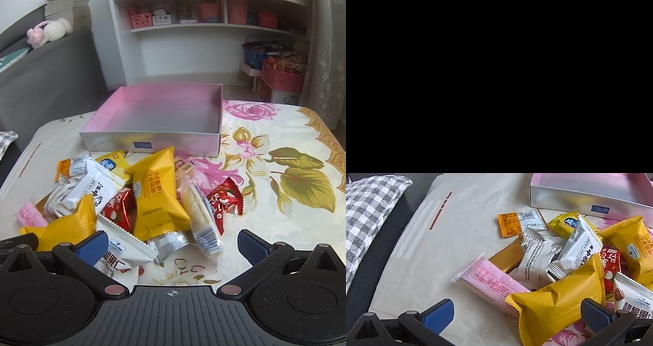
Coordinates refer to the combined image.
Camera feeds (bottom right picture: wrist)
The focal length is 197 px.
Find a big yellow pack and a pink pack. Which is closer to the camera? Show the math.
Big yellow pack: pixel (555, 304), depth ≈ 18.0 cm
Pink pack: pixel (490, 280), depth ≈ 22.3 cm
Compare the depths: 18.0 < 22.3
Answer: big yellow pack
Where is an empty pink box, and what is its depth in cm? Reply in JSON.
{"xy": [595, 202], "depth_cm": 30.3}
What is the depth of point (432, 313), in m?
0.106
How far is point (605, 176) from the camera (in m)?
0.416
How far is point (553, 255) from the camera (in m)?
0.228
